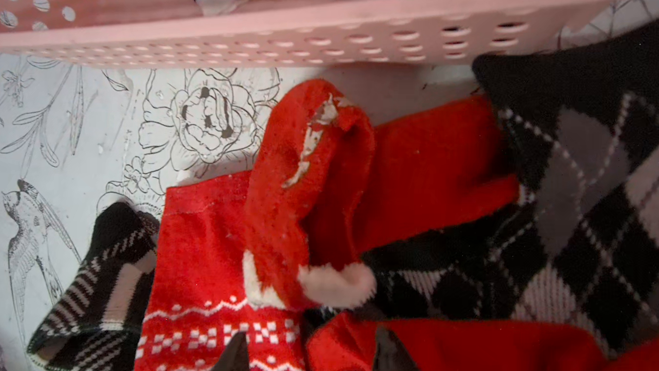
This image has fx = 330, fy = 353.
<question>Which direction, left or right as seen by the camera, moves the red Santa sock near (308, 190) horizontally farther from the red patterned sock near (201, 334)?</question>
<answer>Right</answer>
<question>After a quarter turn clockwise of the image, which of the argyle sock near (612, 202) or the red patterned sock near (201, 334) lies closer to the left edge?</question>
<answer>The red patterned sock</answer>
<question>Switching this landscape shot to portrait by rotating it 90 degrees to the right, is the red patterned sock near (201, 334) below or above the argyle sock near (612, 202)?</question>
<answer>Above</answer>
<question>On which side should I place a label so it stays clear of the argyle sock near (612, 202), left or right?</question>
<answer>Left</answer>
